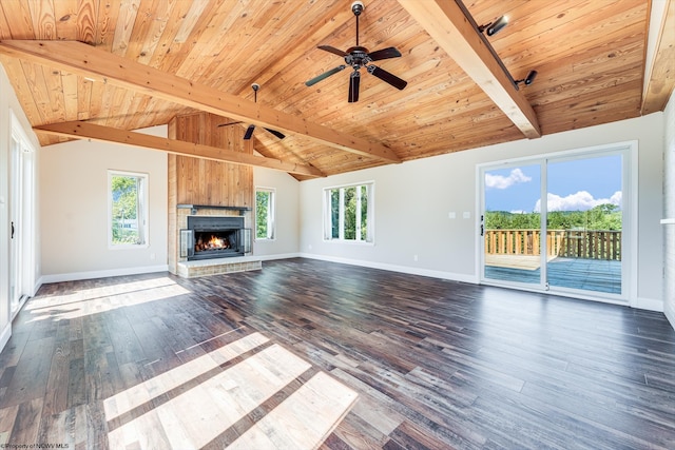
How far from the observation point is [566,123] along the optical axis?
4.18 meters

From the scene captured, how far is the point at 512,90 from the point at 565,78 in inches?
37.4

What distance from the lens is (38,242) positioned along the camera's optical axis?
15.8 ft

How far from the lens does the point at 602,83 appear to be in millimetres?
3428

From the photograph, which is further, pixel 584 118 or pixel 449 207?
pixel 449 207

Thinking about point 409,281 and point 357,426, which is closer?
point 357,426

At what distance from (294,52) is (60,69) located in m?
2.72

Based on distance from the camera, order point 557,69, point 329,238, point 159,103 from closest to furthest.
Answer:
point 557,69
point 159,103
point 329,238

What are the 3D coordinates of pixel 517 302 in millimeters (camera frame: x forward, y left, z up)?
(3984, -2497, -1084)

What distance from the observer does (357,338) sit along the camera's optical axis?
110 inches

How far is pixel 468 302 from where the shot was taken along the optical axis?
4000mm

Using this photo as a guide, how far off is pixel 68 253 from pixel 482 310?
7.15 m

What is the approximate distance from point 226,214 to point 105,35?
15.4ft

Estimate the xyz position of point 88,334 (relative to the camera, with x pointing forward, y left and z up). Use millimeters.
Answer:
(2869, 2494, -1097)

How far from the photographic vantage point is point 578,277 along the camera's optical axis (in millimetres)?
4406

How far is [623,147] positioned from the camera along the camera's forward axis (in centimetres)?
387

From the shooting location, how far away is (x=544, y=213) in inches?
178

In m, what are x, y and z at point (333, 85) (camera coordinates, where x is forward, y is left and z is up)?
(4.65, 0.06, 2.26)

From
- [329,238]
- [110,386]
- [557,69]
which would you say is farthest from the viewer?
[329,238]

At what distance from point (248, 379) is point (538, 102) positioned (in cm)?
477

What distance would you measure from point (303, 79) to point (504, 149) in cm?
361

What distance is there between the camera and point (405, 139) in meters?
5.62

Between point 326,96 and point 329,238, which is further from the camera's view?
point 329,238
